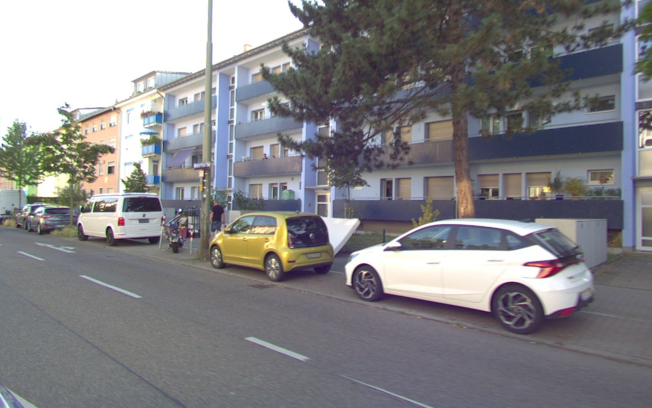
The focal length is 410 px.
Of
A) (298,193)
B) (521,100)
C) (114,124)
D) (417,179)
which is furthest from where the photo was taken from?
(114,124)

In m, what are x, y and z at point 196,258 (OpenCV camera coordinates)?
(-3.83, 1.56, 12.18)

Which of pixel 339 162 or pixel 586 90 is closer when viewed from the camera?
pixel 339 162

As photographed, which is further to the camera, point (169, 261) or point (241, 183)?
point (241, 183)

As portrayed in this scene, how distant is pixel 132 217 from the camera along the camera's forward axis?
15573 millimetres

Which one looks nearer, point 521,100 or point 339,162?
point 521,100

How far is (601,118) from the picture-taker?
1584 cm

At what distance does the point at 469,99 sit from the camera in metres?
8.89

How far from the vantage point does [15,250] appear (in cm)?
1419

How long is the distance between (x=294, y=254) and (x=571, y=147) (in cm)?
1252

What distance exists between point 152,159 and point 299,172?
68.2ft

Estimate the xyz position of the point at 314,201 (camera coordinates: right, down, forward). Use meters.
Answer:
(-0.74, -0.17, 26.23)

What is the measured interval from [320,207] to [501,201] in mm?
11642

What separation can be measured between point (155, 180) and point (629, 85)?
119ft

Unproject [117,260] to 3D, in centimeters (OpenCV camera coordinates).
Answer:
(-619, 163, 1224)

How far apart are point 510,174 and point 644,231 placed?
5.20 metres

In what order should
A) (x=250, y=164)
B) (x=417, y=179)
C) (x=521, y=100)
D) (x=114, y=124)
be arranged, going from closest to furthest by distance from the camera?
(x=521, y=100), (x=417, y=179), (x=250, y=164), (x=114, y=124)

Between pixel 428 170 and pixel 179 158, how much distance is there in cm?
2379

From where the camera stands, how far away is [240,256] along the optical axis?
9800 mm

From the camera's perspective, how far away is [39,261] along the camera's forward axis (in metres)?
11.2

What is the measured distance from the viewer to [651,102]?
48.4 ft

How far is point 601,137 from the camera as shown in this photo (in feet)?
48.8

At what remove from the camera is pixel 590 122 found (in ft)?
52.8
